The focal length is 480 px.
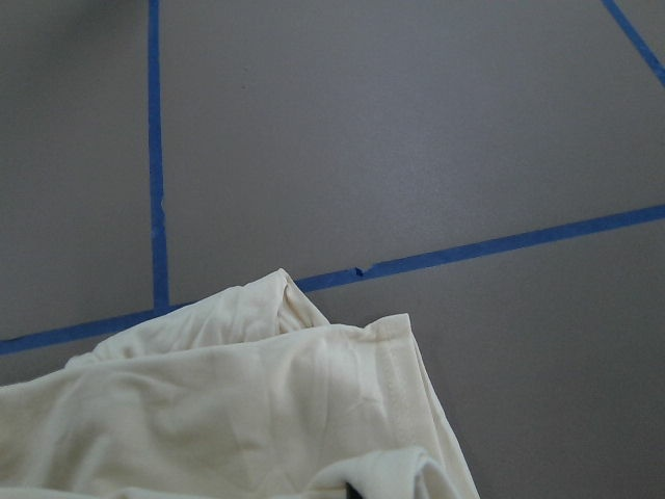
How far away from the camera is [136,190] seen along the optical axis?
343 mm

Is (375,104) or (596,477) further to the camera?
(375,104)

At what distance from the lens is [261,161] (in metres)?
0.351

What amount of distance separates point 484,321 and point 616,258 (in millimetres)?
96

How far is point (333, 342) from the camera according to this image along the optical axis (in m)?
0.275

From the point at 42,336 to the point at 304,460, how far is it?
0.586ft

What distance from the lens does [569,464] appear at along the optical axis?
24.5 centimetres

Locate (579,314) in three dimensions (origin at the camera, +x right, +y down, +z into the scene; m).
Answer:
(0.145, 0.039, 0.284)

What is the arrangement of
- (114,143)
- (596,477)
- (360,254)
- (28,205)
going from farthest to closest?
(114,143) > (28,205) > (360,254) > (596,477)

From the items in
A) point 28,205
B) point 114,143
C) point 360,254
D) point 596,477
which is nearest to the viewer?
point 596,477

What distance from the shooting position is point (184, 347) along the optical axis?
0.863 feet

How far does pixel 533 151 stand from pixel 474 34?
130 millimetres

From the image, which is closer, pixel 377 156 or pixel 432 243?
pixel 432 243

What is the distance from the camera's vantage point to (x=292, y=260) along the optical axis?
311 millimetres

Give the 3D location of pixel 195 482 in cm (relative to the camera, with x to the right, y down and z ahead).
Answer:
(-6.8, 11.7, 23.8)

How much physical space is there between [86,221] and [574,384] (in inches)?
12.75

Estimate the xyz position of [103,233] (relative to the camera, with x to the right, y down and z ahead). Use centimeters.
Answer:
(-15.7, -1.0, 32.7)

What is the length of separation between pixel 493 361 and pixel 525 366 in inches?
0.70

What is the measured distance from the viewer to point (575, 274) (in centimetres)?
29.6

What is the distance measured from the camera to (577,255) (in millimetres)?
302

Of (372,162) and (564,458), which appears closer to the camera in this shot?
(564,458)

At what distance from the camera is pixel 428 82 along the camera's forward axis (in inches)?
15.01

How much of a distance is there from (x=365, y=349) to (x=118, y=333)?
0.449 feet
